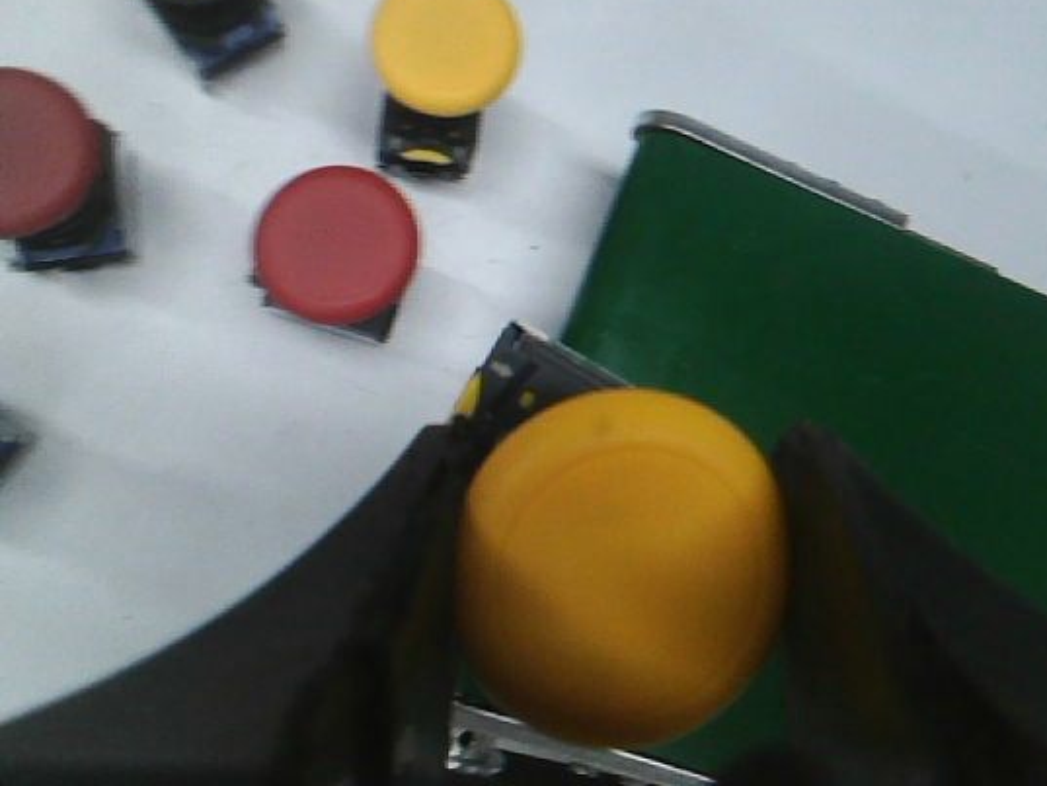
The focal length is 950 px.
Suppose I mirror this picture across its horizontal axis. Would the red button at 336,235 then appear on the right or left?
1: left 2: right
1

With pixel rows counted downward from the top edge, which has the larger row number, the red button at 336,235 or the yellow button at 443,26?
1: the yellow button 2: the red button
2

